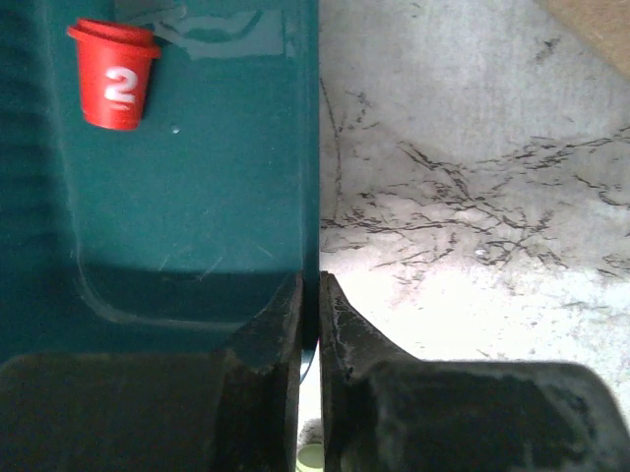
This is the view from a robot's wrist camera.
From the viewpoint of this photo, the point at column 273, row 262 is 20.2 centimetres away.
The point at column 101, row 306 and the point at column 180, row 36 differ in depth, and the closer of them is the point at column 180, row 36.
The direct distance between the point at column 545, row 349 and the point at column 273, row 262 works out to 14.6 centimetres.
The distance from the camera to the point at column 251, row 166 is 19.2 centimetres.
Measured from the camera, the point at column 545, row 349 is 19.4 centimetres away.
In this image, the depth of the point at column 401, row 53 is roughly 17.5 centimetres.
